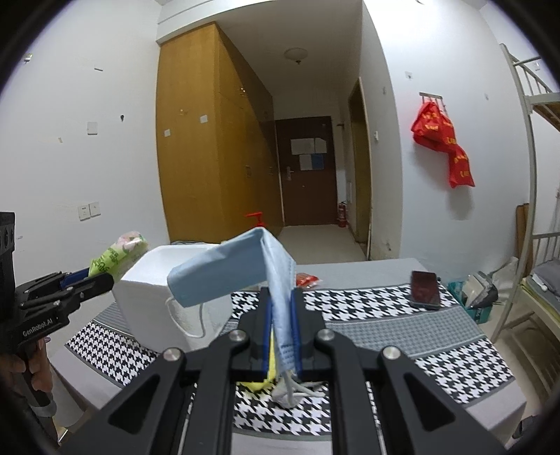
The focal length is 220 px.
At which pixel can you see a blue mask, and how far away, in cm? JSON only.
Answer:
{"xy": [231, 273], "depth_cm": 15.1}

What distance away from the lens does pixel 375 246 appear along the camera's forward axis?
2029 millimetres

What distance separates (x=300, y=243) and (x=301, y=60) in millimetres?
2640

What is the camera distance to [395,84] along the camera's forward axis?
3.260 ft

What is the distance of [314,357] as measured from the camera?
6.8 centimetres

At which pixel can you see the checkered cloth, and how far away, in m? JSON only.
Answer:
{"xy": [368, 308], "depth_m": 0.418}

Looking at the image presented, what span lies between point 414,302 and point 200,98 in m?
1.784

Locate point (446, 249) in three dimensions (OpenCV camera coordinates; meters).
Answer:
(1.243, 0.085, 1.256)

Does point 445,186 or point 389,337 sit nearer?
point 389,337

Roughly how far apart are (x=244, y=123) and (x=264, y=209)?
114.8cm

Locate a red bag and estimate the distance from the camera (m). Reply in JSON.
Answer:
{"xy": [443, 144], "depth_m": 0.970}

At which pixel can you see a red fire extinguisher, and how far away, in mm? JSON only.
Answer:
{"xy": [342, 211], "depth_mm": 3773}

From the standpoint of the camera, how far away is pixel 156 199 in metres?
1.558

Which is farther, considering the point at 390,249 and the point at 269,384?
the point at 390,249

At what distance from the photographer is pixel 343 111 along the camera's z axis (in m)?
2.888

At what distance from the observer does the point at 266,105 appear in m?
3.007

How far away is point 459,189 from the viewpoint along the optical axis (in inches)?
43.70

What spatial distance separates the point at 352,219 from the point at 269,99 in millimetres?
2512

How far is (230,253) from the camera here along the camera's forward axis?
0.472 feet

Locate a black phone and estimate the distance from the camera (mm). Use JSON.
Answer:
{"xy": [425, 289], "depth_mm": 415}

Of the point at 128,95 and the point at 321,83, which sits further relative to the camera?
the point at 321,83

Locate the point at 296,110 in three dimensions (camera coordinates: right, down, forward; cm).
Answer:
(30.5, -238.5, 347.6)

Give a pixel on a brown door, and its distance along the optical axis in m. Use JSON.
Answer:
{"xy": [303, 172], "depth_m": 3.821}
